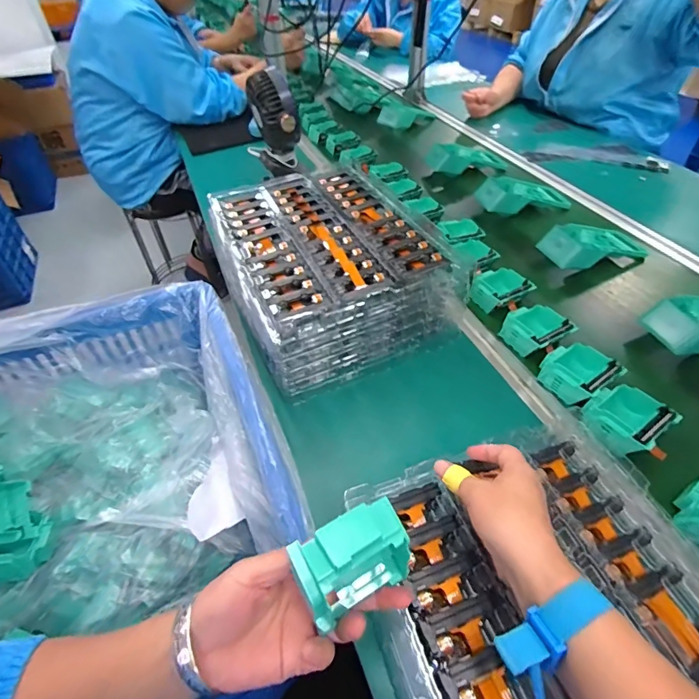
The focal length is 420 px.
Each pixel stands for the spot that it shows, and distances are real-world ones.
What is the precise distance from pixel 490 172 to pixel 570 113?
0.445 meters

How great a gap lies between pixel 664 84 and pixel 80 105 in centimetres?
164.6

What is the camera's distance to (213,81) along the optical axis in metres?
1.253

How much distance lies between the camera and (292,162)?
38.41 inches

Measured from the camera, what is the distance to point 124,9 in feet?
3.762

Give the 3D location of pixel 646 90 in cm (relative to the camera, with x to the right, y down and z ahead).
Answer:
(81.4, -71.0, 116.3)

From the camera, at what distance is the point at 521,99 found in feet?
4.555

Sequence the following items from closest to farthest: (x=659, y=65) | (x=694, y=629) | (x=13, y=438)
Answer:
(x=694, y=629), (x=13, y=438), (x=659, y=65)

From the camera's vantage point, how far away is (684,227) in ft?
4.525

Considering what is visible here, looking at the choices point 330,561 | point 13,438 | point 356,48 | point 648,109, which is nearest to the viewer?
point 330,561

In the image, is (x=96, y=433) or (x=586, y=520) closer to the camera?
(x=586, y=520)

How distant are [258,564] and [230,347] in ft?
1.050

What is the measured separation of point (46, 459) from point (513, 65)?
165.4cm

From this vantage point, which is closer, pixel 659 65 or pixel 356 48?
pixel 659 65

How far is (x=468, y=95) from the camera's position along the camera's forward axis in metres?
1.245

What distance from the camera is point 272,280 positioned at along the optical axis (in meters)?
0.550

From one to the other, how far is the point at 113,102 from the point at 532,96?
49.53 inches

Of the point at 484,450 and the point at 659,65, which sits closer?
the point at 484,450

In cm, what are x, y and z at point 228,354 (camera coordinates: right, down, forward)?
(-15.8, 0.6, 55.5)

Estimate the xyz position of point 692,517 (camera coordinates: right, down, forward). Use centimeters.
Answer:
(34.5, 16.9, 42.6)

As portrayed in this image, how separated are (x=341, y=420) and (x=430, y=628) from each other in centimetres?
27.1

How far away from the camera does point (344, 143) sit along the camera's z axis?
1.109 m

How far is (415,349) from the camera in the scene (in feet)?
2.036
